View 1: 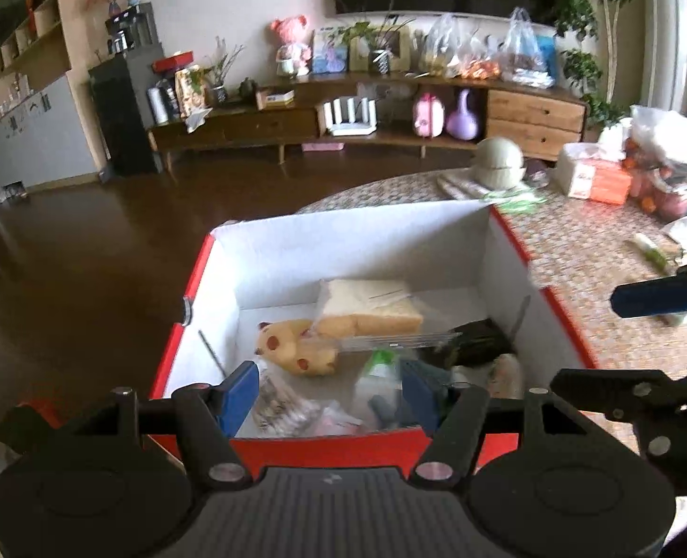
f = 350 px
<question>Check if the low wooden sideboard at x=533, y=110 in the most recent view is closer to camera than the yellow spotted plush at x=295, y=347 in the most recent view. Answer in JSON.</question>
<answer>{"value": false}</answer>
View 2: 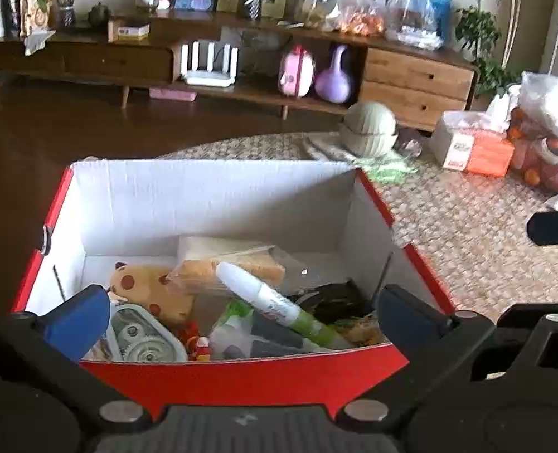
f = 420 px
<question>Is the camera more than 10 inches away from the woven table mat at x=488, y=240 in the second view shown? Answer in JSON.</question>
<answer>{"value": true}</answer>
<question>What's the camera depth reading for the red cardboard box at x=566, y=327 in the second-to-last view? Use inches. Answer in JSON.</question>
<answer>{"value_in": 8.2}</answer>
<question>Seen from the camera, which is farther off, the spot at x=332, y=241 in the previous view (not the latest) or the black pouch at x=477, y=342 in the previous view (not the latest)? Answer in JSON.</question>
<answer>{"value": "spot at x=332, y=241 in the previous view (not the latest)"}</answer>
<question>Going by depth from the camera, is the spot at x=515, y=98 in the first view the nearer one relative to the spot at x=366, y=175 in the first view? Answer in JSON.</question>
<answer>{"value": true}</answer>
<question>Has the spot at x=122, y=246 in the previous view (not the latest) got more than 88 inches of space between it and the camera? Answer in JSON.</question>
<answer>{"value": false}</answer>
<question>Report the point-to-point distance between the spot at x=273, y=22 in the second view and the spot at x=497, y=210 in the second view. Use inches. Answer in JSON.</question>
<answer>{"value_in": 57.7}</answer>
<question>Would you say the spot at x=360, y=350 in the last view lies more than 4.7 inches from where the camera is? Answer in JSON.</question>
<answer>{"value": true}</answer>
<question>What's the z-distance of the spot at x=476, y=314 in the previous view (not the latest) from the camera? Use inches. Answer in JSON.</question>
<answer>{"value_in": 14.1}</answer>
